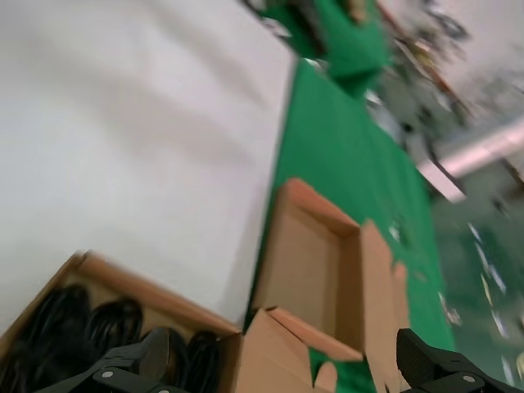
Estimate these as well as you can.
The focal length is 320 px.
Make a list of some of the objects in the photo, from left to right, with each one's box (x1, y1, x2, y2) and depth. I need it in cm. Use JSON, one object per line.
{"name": "open cardboard box", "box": [0, 252, 337, 393], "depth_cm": 38.5}
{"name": "coiled black cable", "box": [0, 285, 219, 393], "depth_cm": 25.3}
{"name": "open cardboard box", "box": [252, 178, 409, 393], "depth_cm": 57.9}

